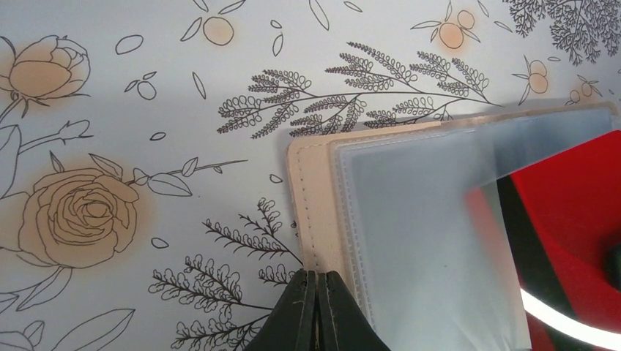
How far does point (463, 75) lie from the point of view of this shot?
[A] 12.4 cm
[B] 20.5 cm
[A] 12.4 cm
What's the 3D distance point (463, 75) to point (126, 206)?
[A] 12.6 cm
[B] 7.8 cm
[A] 12.6 cm
Can you tell me which is farther away, point (380, 240) or point (50, 210)?
[A] point (380, 240)
[B] point (50, 210)
[A] point (380, 240)
Is point (476, 270) nearer the camera than point (126, 206), or is it the reverse?
[A] point (126, 206)
[B] point (476, 270)
[A] point (126, 206)
Estimate the camera's range to point (222, 186).
[A] 21.6 cm
[B] 14.3 cm
[C] 9.4 cm
[D] 32.8 cm
[C] 9.4 cm
What's the camera's distance to point (274, 181)?
[A] 9.9 cm
[B] 3.9 cm
[C] 6.2 cm
[A] 9.9 cm
